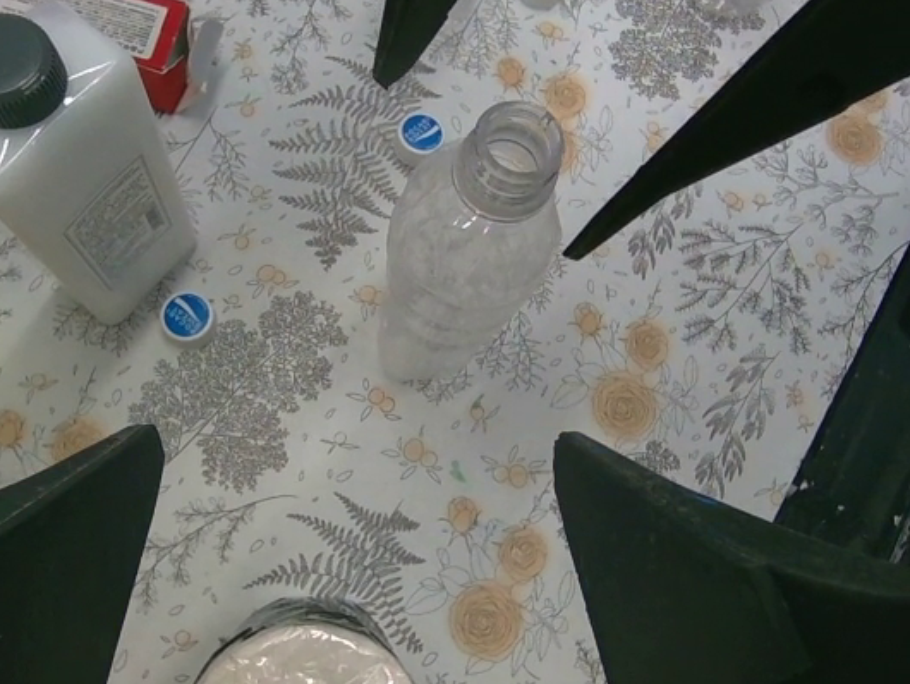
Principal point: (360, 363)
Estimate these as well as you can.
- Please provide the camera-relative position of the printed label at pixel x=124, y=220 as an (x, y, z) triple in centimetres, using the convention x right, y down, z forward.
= (-10.8, -6.5, 30.6)
